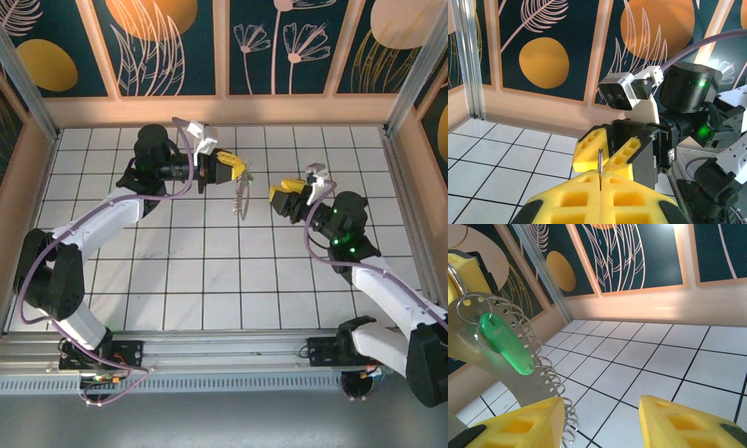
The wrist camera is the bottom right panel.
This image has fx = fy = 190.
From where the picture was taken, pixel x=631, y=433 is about 33.4 cm away.
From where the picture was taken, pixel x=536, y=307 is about 84.4 cm away.
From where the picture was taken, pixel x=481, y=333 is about 15.2 cm away.
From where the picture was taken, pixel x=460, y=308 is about 12.0 cm away.
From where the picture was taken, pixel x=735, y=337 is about 42.3 cm away.
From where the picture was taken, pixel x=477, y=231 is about 66.5 cm away.
